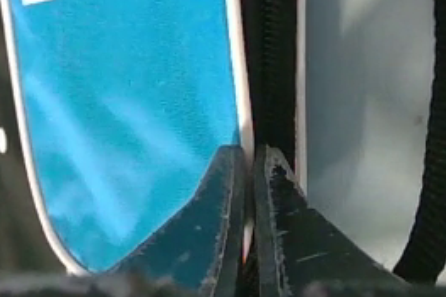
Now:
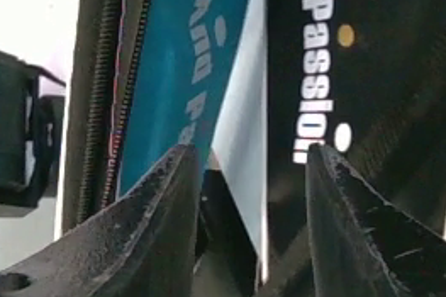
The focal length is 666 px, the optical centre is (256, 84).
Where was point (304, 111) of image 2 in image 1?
out of view
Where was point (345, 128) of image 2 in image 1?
[0, 132]
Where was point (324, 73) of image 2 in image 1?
out of view
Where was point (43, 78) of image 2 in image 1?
out of view
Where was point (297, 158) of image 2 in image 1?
out of view
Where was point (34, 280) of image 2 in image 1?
on the gripper
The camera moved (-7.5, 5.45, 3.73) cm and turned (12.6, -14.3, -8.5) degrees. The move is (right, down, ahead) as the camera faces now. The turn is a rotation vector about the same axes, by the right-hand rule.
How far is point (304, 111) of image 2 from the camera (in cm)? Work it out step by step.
Same point in image 1: out of view, so can't triangulate
Depth by eye: about 26.8 cm
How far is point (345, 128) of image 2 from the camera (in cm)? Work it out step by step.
Same point in image 1: (0, 132)
Lens distortion: small
With the camera's turn undone = (0, 132) rotated by (-12.6, 14.3, 8.5) degrees = (157, 250)
Shift in x = 157 - 345 = -188 px
Pixels from centre = 157 - 256 = -99 px
Depth = (focal length * move right - pixels from centre * move ahead) / shift = (666 * (-7.5) - (-99) * 3.73) / (-188) = (-4995 - (-369.27)) / (-188) = -4625.73 / (-188) = 24.6 cm
